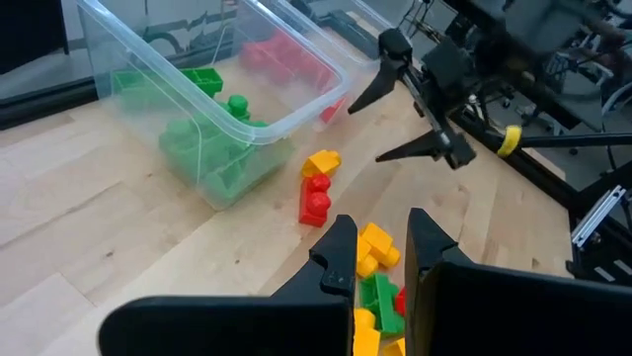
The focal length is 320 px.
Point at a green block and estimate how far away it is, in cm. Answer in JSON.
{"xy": [378, 291], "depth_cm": 34.9}
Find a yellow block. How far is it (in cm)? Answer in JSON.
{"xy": [323, 162], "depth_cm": 44.1}
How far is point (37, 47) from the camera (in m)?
1.36
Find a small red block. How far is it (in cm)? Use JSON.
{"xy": [314, 207], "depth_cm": 39.2}
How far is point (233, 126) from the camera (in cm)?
24.9
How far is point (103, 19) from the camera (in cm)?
26.4
